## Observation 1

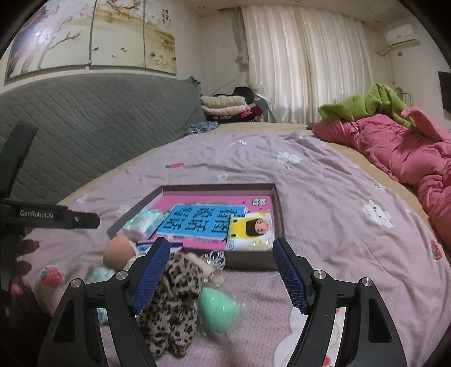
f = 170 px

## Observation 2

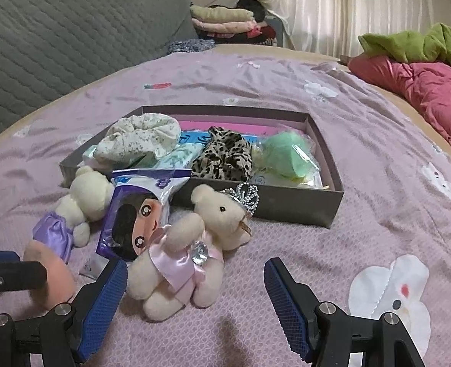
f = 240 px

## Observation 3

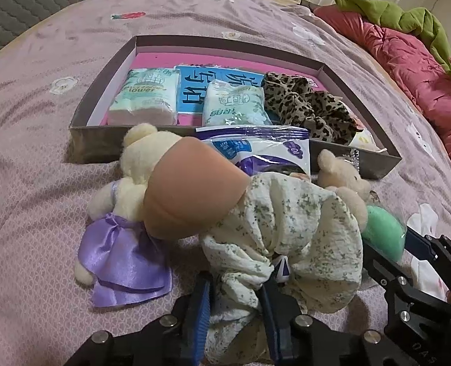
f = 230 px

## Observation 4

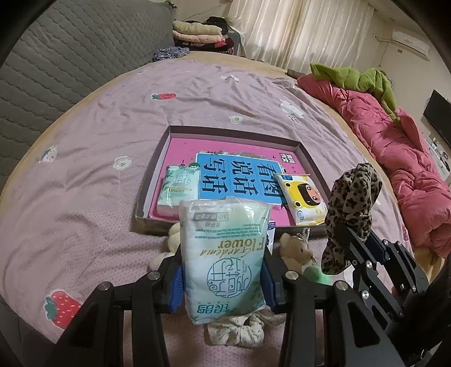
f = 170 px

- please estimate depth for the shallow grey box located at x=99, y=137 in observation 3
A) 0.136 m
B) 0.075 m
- A
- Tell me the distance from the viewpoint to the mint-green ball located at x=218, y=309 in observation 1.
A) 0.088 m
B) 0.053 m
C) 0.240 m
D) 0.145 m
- D
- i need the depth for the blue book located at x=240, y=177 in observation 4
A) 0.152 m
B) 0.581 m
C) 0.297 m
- C
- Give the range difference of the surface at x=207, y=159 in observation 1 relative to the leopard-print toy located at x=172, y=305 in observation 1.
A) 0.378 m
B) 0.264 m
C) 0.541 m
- C
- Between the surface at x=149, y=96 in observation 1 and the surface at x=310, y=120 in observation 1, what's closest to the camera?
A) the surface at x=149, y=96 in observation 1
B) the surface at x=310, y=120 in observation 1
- A
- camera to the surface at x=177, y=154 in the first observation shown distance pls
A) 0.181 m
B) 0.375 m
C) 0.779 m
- C
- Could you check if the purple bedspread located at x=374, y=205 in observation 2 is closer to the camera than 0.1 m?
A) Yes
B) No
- B
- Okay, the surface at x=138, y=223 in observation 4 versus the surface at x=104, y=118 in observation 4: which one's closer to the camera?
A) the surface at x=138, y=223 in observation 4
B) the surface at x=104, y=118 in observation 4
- A
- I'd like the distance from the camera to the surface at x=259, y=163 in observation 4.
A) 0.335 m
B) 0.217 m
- A
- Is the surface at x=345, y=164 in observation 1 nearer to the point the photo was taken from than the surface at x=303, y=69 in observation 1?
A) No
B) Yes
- B
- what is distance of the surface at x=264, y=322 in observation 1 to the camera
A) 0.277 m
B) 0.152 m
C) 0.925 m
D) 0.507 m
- B
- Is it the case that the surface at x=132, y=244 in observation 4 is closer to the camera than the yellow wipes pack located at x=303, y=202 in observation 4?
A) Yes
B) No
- A
